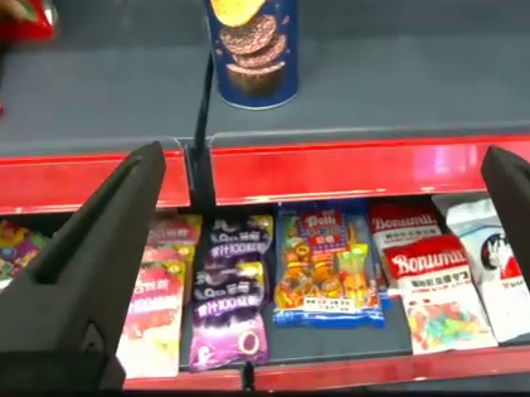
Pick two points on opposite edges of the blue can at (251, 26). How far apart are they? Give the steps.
Physical size: about 5.9 cm
Endpoints: (208, 26), (297, 26)
Apparent size = 297 - 208 = 89 px
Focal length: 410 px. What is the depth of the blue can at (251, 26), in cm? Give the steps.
Distance from the camera = focal length * physical size / apparent size = 410 * 5.9 / 89 = 27.2 cm
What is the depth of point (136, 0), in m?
0.444
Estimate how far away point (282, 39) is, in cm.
27.3
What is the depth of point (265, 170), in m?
0.280
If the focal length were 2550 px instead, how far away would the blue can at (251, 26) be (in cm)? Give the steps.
Distance from the camera = focal length * physical size / apparent size = 2550 * 5.9 / 89 = 169.0 cm
